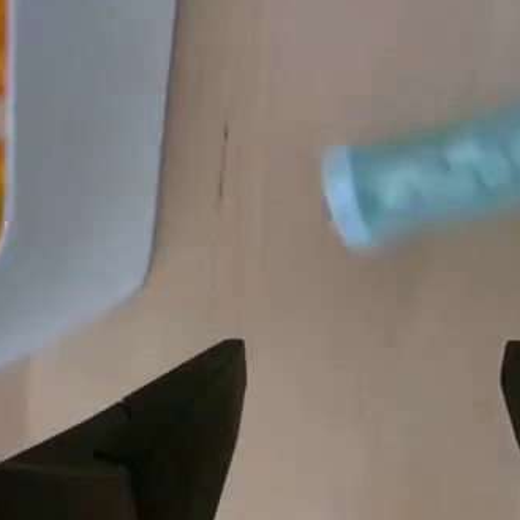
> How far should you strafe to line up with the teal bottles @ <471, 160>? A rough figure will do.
3cm right.
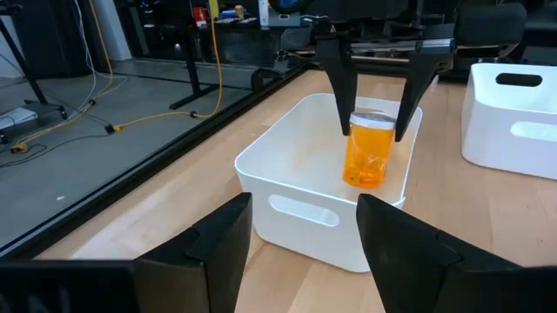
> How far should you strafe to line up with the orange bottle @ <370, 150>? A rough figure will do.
7cm right.
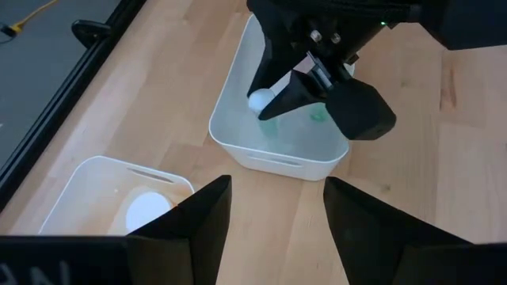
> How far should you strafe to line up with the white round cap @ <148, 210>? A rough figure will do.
11cm left.
